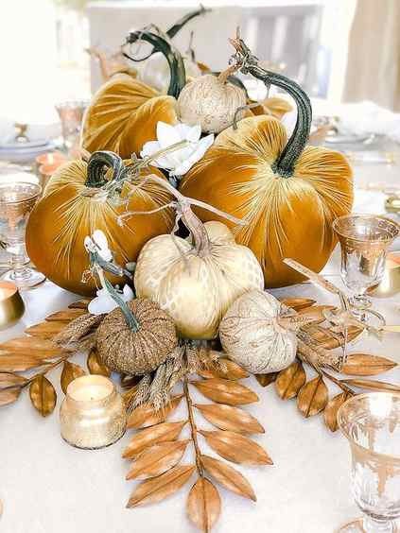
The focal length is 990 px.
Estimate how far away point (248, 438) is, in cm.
100.6
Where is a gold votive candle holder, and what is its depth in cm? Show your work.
Location: (93, 413)
Endpoints: (91, 449), (94, 375)
Apparent size = √((94 − 91)² + (449 − 375)²) = 74 px
Actual size ≈ 7.4 cm
Distance from the camera = focal length × actual size ÷ apparent size = 990 × 7.4 ÷ 74 = 99.0 cm
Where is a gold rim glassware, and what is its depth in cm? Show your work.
Location: (71, 120)
Endpoints: (68, 149), (73, 100)
Apparent size = √((73 − 68)² + (149 − 100)²) = 49 px
Actual size ≈ 9.2 cm
Distance from the camera = focal length × actual size ÷ apparent size = 990 × 9.2 ÷ 49 = 185.9 cm
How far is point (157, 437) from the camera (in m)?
1.004
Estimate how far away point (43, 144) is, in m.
1.905
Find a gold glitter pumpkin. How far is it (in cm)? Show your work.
Location: (138, 341)
Endpoints: (98, 356), (173, 321)
Apparent size = √((173 − 98)² + (356 − 321)²) = 83 px
Actual size ≈ 8.9 cm
Distance from the camera = focal length × actual size ÷ apparent size = 990 × 8.9 ÷ 83 = 106.2 cm
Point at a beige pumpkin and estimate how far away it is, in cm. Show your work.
Location: (197, 273)
Endpoints: (153, 177), (216, 335)
Apparent size = √((216 − 153)² + (335 − 177)²) = 170 px
Actual size ≈ 19.2 cm
Distance from the camera = focal length × actual size ÷ apparent size = 990 × 19.2 ÷ 170 = 111.8 cm
